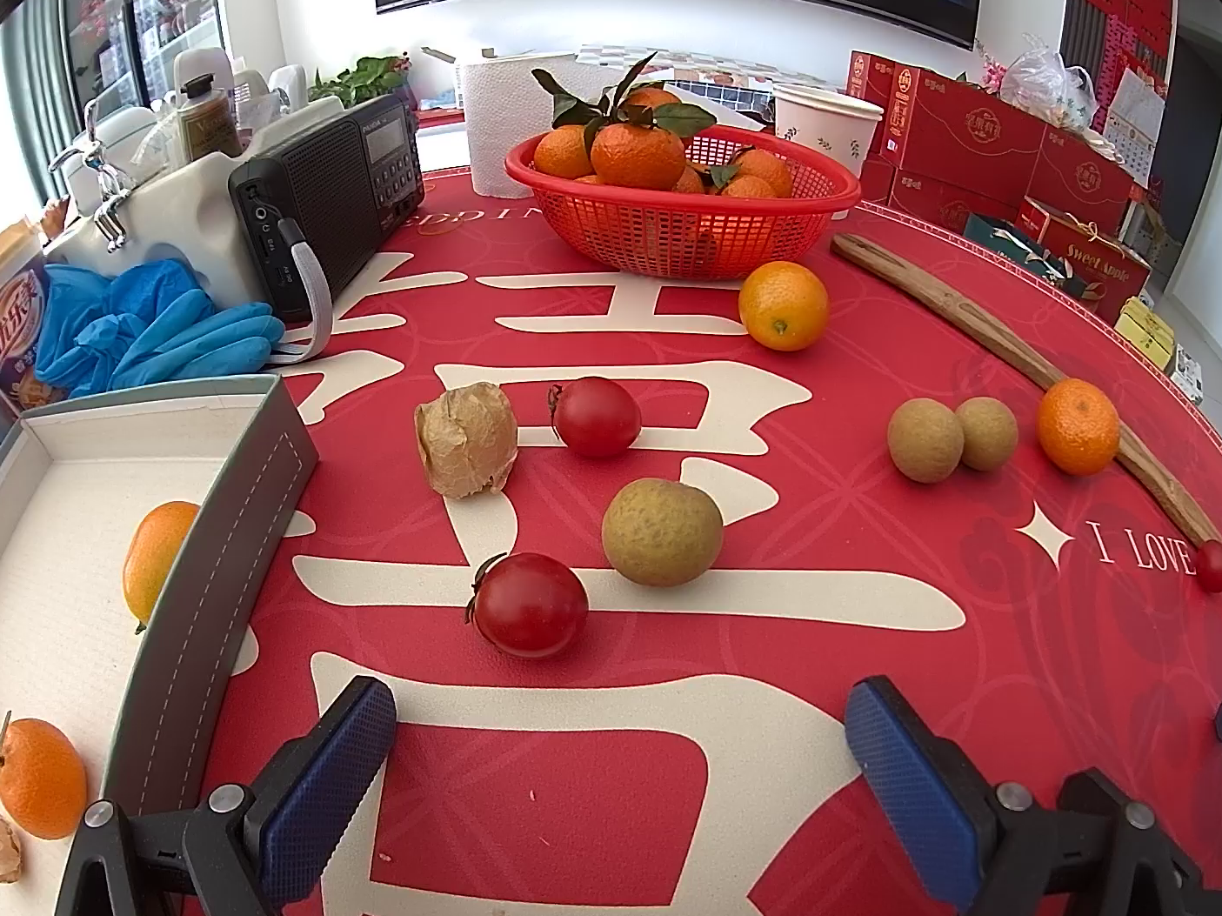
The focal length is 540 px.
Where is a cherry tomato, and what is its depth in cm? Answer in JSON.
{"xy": [530, 605], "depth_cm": 10.5}
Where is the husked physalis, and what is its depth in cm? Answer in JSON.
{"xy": [464, 440], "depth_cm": 12.9}
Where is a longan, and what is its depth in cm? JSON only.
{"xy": [663, 531], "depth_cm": 11.3}
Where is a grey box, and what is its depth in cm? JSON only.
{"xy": [223, 538], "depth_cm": 10.8}
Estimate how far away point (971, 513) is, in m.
0.14
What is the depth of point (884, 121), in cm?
91.2
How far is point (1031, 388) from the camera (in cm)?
18.4
